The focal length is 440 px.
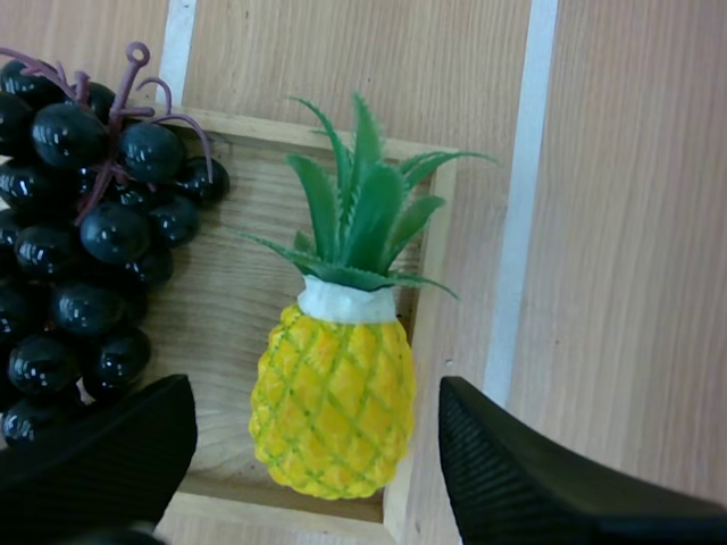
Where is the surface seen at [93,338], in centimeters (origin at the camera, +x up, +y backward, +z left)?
(-2.1, -14.9, 9.3)

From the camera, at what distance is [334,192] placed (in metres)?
0.132

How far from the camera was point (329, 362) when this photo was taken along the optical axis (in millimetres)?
133

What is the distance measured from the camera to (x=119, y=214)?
0.145 metres

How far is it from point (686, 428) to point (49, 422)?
25.6 centimetres

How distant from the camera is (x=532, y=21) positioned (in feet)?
0.646

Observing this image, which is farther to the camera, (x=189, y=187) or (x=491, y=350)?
(x=491, y=350)

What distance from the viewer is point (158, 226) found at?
6.22 inches

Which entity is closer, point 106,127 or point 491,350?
point 106,127

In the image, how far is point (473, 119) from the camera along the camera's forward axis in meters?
0.197

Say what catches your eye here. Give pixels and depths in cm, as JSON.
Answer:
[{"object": "grapes", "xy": [80, 227], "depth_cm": 14.5}, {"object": "pineapple", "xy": [334, 408], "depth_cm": 13.2}]

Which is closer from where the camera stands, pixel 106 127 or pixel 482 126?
pixel 106 127

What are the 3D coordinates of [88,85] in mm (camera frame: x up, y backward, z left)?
(65, -149, 95)

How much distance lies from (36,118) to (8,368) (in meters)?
0.080

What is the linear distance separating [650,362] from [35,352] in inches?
9.50

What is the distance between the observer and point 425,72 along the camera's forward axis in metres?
0.197

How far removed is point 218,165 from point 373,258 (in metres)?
0.081

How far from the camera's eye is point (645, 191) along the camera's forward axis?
0.197 meters
